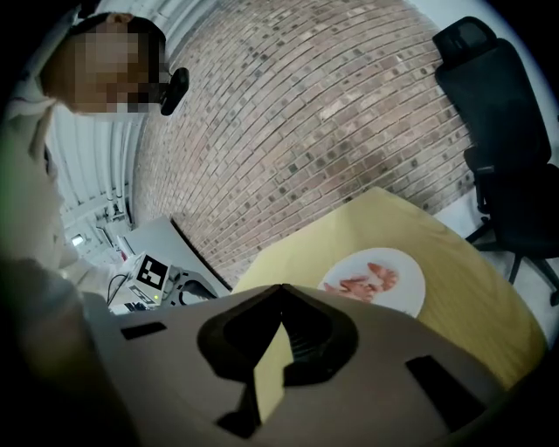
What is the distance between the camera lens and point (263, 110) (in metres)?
0.558

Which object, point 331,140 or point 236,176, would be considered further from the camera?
point 236,176

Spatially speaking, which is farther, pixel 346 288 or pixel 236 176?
pixel 236 176

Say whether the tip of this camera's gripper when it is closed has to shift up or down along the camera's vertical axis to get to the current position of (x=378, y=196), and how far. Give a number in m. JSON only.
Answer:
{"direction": "up", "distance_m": 0.116}

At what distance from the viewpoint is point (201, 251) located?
1280 millimetres

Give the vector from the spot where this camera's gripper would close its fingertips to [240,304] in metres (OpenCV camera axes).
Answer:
(-0.018, 0.000, -0.037)

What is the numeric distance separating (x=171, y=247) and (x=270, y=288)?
1.492 metres

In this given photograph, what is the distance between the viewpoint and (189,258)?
117.2 centimetres

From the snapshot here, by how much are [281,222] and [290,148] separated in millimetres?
425

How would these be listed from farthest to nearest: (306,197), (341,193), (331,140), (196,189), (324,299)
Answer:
1. (196,189)
2. (306,197)
3. (341,193)
4. (331,140)
5. (324,299)

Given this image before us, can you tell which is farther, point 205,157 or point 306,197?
point 205,157

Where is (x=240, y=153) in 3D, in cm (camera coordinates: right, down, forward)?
(-23.7, -37.7, 69.7)

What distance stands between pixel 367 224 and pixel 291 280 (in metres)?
0.220

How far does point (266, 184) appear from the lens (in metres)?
0.735

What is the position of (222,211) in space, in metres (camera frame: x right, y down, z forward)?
(-0.444, -0.049, 0.931)

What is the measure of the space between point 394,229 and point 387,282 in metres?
0.119

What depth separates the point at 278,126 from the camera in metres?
0.578

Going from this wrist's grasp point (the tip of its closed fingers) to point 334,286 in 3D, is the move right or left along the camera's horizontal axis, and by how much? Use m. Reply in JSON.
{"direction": "right", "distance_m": 0.092}

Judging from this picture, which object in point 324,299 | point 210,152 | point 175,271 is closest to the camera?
point 324,299

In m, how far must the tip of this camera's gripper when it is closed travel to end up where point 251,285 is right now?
0.341

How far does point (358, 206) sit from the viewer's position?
0.376m

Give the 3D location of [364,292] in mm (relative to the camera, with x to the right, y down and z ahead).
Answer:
(111, 99, 144)

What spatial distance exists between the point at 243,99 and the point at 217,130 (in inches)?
9.63

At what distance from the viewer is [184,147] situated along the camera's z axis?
79.3cm

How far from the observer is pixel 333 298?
0.078m

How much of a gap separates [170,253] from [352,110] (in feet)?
5.724

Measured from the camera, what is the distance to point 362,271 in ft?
0.569
